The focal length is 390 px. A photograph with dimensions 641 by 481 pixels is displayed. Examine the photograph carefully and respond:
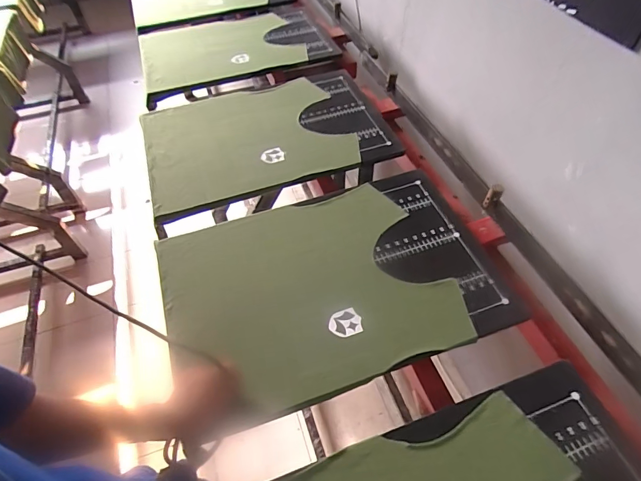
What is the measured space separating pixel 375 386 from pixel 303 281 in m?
0.775

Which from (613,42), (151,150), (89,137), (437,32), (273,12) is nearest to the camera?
(613,42)

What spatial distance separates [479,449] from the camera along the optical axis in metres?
0.545

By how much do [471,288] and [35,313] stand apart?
161.2cm

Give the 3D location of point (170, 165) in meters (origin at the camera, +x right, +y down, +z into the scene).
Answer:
(-0.349, -0.174, 0.919)

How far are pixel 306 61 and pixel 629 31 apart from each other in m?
0.841

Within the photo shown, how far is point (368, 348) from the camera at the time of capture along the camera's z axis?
2.121 ft

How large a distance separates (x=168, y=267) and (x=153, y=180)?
0.815 feet

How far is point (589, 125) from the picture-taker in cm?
67.9

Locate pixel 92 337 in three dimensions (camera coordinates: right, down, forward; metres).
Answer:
(-0.884, 0.374, 1.528)

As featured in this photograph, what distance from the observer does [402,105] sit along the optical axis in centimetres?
107.3

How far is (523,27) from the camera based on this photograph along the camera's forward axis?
29.30 inches

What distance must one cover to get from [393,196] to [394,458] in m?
0.497

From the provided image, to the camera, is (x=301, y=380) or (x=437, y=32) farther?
(x=437, y=32)

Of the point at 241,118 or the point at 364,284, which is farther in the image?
the point at 241,118

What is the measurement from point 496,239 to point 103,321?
1435 millimetres

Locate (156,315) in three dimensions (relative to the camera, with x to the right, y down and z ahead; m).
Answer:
(-0.692, 0.318, 1.666)

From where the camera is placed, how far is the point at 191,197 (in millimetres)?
845

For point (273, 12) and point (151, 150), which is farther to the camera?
point (273, 12)

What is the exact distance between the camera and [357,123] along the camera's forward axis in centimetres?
99.8

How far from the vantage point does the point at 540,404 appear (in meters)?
0.581

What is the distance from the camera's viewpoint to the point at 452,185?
35.50 inches

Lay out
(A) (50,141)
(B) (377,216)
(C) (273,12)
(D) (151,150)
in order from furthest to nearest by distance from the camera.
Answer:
(A) (50,141) → (C) (273,12) → (D) (151,150) → (B) (377,216)
